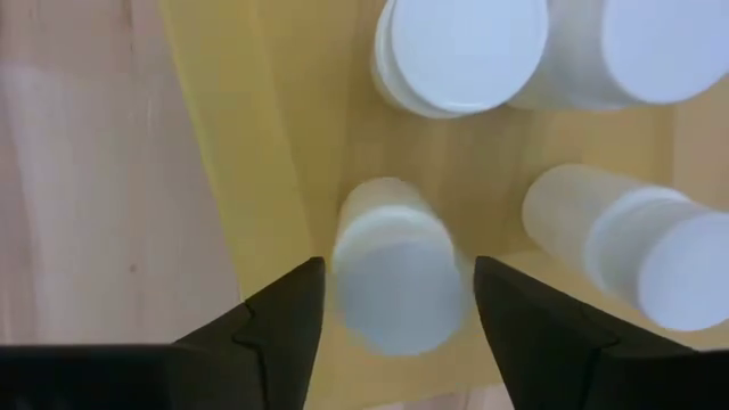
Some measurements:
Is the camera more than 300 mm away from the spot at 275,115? No.
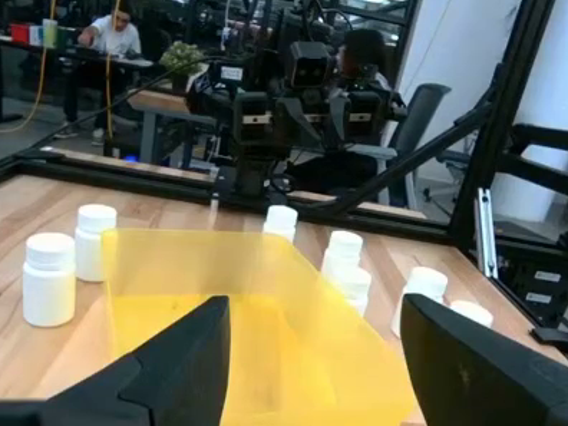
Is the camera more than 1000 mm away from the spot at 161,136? Yes.
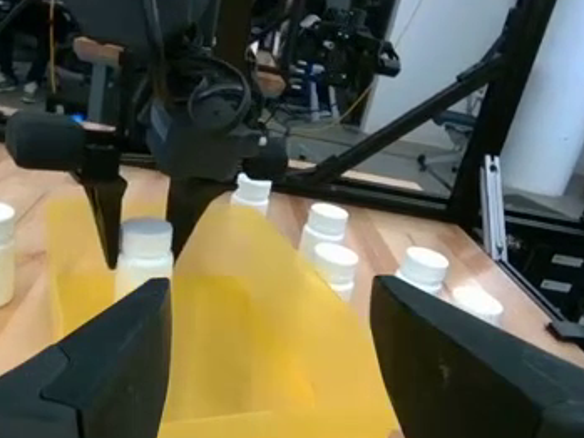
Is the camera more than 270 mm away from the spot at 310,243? Yes.
